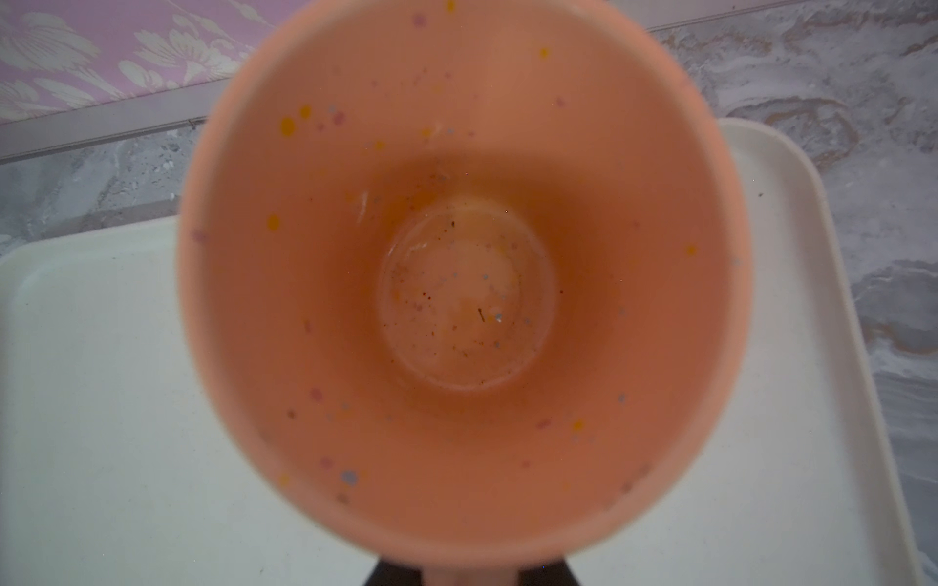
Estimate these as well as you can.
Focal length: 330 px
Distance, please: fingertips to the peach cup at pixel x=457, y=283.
Approximately 6.2 centimetres.
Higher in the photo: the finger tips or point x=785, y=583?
The finger tips.
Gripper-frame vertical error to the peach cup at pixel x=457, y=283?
Up: 2.9 centimetres.
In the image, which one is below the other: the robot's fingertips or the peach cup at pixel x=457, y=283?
The robot's fingertips.
